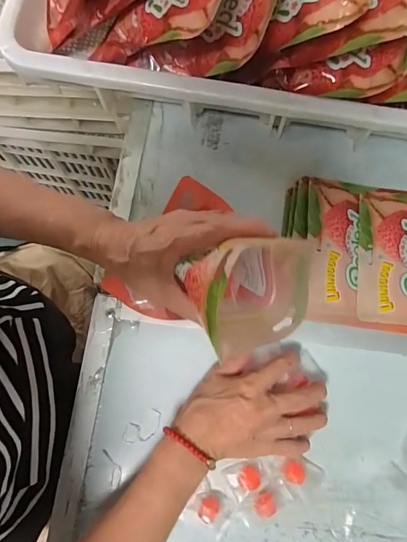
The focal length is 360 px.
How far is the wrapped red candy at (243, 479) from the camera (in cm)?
35.6
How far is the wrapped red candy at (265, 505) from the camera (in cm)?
35.1
